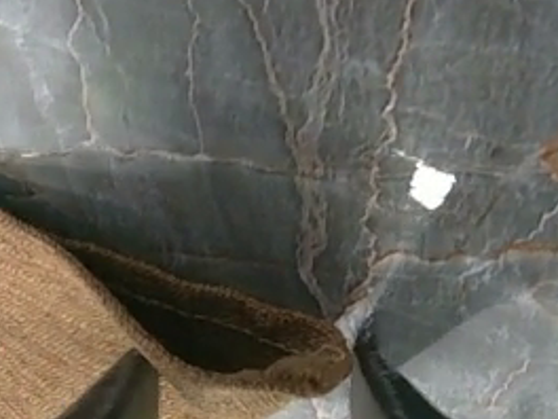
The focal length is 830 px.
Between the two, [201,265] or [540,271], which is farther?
[201,265]

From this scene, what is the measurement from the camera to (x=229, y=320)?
0.504 ft

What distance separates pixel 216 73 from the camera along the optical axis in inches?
4.55

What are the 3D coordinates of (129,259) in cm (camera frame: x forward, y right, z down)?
(15.3, -2.8, 0.9)

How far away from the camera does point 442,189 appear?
11.5 cm

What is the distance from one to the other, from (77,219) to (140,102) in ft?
0.117

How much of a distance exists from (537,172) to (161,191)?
0.060m

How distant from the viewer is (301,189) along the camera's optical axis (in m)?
0.125

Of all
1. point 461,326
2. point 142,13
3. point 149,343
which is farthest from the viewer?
point 149,343

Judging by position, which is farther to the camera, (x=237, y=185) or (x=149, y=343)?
(x=149, y=343)

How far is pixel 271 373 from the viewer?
0.148 metres

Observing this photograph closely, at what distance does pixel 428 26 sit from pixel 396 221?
0.033 metres

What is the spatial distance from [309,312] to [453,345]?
25mm

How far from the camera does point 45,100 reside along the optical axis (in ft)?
0.433

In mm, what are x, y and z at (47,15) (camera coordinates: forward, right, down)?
(120, -33, -28)

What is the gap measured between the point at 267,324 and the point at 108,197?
1.43 inches

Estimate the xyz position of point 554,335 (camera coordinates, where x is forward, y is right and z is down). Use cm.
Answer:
(12.7, 4.2, 1.9)

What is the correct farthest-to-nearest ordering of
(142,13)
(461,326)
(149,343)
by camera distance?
(149,343) → (461,326) → (142,13)

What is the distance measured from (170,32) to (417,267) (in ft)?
0.167

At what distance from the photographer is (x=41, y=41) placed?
124 mm

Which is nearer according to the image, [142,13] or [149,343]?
[142,13]

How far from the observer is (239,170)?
12.7 centimetres

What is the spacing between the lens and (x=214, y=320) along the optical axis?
155 mm
